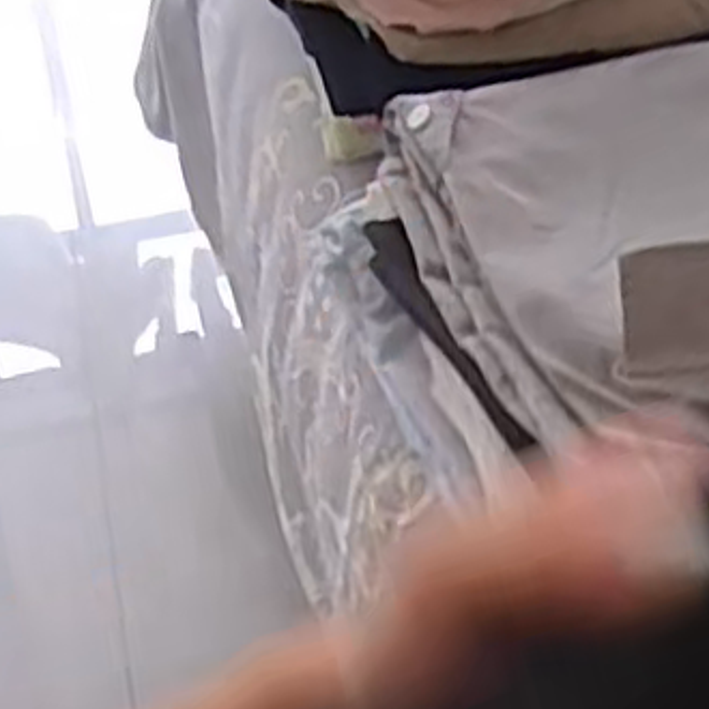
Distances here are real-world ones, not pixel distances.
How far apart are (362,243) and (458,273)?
0.406ft

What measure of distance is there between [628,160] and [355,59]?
0.210 meters

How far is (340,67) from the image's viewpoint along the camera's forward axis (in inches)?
32.76

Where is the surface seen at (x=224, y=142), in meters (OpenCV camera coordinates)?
(-0.105, -0.171, 1.100)

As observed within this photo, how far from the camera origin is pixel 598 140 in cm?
70.8

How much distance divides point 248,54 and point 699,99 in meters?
0.455

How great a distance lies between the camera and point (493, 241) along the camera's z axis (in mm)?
648

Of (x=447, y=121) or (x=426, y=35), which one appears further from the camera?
(x=426, y=35)

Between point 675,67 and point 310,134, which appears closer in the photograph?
point 675,67

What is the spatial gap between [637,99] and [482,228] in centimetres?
14.3

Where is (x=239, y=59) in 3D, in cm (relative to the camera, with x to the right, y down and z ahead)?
(-9.2, -23.7, 108.8)

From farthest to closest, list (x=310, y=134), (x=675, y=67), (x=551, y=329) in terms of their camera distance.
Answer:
(x=310, y=134) > (x=675, y=67) > (x=551, y=329)

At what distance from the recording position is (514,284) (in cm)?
62.8

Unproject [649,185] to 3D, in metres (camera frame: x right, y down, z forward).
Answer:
(0.148, -0.084, 0.676)

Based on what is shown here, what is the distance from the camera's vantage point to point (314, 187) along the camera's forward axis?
892 mm

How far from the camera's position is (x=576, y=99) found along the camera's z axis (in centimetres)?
73.1

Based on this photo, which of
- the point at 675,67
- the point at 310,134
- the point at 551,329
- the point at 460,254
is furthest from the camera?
the point at 310,134

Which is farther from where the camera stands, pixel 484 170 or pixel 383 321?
pixel 383 321

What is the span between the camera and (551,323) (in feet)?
1.932

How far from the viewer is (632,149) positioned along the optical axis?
70.2cm

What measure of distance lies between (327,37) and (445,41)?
0.293 ft

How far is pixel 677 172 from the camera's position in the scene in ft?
2.237

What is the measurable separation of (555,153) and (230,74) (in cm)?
47.0
